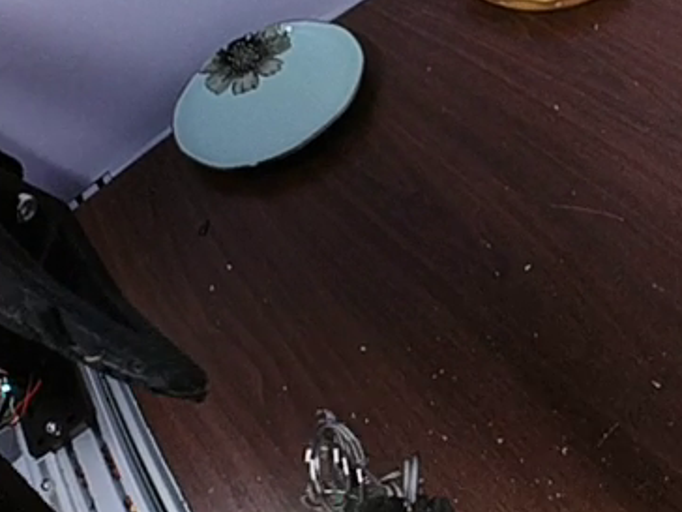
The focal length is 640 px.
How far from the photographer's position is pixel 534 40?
0.539m

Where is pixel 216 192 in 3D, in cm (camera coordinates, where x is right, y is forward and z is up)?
(-11.2, 56.5, 5.6)

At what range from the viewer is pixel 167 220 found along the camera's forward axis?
0.566 m

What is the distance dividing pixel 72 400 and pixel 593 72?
514 millimetres

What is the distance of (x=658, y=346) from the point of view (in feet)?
1.197

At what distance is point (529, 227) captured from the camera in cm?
44.1

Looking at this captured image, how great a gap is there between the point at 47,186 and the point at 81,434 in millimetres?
319

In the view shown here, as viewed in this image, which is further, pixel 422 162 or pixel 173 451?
pixel 422 162

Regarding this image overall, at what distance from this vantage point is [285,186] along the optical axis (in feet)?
1.772

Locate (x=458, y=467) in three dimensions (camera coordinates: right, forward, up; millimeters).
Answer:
(69, 371, -130)

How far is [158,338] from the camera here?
12.2 cm

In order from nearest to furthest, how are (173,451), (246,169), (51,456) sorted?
(173,451) → (51,456) → (246,169)

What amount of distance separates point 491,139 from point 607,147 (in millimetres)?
94

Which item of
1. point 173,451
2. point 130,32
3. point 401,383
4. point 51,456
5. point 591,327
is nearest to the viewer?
point 591,327

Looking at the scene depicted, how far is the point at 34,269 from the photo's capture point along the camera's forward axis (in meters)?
0.109

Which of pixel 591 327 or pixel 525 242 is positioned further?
pixel 525 242

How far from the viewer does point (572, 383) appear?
0.374 m

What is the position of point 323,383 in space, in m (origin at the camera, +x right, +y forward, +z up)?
(-0.013, 0.431, -0.087)

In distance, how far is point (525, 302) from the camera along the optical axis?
0.413 m

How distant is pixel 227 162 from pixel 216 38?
0.198 meters

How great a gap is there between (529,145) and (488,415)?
0.218m

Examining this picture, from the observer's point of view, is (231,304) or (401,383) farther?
(231,304)

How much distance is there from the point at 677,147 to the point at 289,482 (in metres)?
0.370
